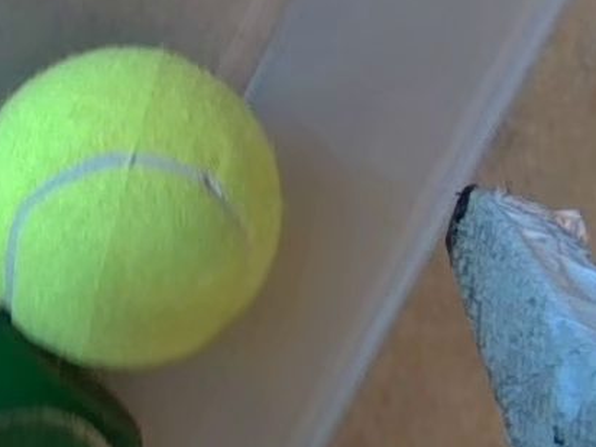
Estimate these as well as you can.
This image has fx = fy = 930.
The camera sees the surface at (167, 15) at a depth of 232 mm.
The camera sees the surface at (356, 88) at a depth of 264 mm.
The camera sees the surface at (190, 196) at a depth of 184 mm.
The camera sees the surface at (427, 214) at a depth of 283 mm.
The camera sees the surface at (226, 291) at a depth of 197 mm.
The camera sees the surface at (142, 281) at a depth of 183 mm.
